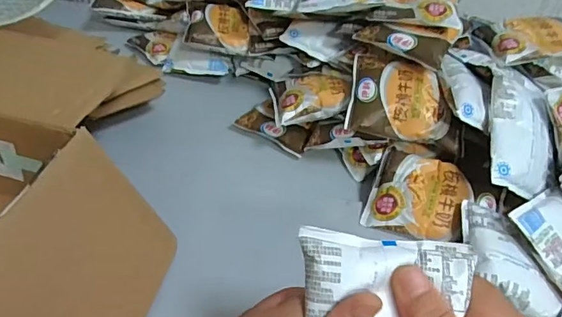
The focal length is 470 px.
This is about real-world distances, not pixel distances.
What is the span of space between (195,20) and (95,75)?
226 mm

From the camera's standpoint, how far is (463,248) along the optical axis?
0.264 m

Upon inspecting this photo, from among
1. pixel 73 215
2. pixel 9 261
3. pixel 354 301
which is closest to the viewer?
pixel 354 301

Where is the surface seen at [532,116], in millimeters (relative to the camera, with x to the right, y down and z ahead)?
(250, -42, 469)

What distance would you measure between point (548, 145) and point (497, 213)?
0.295 feet

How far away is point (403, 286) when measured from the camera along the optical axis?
0.824 ft

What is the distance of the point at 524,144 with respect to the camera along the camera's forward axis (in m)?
0.455

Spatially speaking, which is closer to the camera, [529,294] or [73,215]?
[73,215]

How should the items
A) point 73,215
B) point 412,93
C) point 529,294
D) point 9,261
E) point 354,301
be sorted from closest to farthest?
point 354,301 < point 9,261 < point 73,215 < point 529,294 < point 412,93

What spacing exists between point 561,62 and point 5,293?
0.572 m

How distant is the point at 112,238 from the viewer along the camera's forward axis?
377 mm

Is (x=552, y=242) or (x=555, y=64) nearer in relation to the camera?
(x=552, y=242)

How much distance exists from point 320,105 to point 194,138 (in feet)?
0.519

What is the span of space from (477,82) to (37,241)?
0.438 metres

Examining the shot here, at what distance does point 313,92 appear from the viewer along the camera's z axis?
21.19 inches

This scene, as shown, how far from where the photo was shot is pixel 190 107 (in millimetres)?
635

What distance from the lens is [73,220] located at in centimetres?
35.4

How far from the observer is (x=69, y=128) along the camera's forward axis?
387 millimetres

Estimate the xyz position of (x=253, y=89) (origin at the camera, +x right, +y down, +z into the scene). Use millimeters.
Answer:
(-39, -99, 683)

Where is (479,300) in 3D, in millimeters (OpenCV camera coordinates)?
(107, 77, 255)

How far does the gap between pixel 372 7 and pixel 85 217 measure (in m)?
0.376

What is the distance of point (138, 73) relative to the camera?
1.991 feet

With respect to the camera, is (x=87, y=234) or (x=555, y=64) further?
(x=555, y=64)
